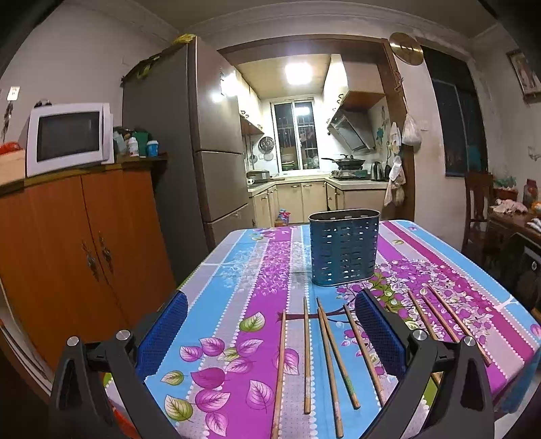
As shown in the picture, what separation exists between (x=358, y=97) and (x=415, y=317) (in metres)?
2.06

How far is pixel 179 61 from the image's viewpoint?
76.4 cm

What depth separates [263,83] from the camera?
8.407ft

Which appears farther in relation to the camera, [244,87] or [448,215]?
[244,87]

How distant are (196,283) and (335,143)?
3539 mm

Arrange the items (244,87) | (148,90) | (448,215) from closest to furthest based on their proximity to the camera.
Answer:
(148,90), (448,215), (244,87)

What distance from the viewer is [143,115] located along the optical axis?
908 mm

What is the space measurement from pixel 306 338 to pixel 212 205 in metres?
0.84

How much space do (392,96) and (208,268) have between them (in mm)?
1888

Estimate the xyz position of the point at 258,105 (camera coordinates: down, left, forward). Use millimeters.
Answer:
(-2106, 185, 3071)

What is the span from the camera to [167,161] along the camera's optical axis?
94.1 cm

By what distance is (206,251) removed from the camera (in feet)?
3.39

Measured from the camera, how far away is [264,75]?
2.28m

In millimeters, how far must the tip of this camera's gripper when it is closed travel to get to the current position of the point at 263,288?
320

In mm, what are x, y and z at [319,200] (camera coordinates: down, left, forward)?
(-464, -790, 3217)

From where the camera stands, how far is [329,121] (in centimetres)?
269.3

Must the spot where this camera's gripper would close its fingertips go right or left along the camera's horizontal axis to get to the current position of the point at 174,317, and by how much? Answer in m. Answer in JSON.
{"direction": "left", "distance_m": 0.049}

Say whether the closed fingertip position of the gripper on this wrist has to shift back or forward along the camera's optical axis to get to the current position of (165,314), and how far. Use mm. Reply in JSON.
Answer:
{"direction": "back", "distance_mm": 45}

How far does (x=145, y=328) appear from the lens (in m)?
0.07

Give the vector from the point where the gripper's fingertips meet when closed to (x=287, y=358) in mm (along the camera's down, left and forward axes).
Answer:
(144, -25, 119)

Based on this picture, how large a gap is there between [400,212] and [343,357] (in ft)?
5.76

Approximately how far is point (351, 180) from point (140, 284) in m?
2.21

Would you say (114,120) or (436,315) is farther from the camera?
(114,120)

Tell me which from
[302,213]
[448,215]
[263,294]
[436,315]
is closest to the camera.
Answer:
[436,315]

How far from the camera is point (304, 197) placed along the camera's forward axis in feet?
10.67

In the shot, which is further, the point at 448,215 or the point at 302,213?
the point at 302,213

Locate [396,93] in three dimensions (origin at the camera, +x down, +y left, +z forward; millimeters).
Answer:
(-1120, -1037, 1192)
